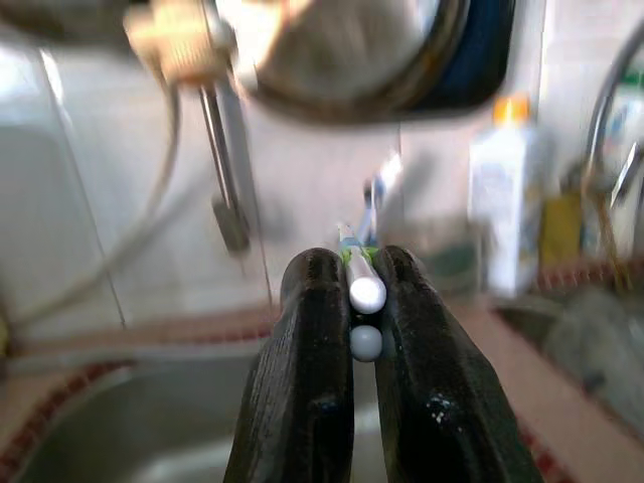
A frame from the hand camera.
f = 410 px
In terms of distance to the camera, which is greater: pixel x=18, y=419 or pixel x=295, y=295? pixel x=18, y=419
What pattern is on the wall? The wall has a grid of pale tiles with thin lines between them.
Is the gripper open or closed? The gripper is nearly closed, with its fingers around a thin white object.
Who's closer to the camera, pixel x=524, y=141 or the spot at x=364, y=292? spot at x=364, y=292
Taking depth into account, what's the distance between pixel x=514, y=358 and the spot at x=364, y=292, in centimeters? Roughly is fine. Digits only. 37
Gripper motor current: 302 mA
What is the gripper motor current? The gripper motor current is 302 mA.
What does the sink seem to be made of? Metal, likely stainless steel.
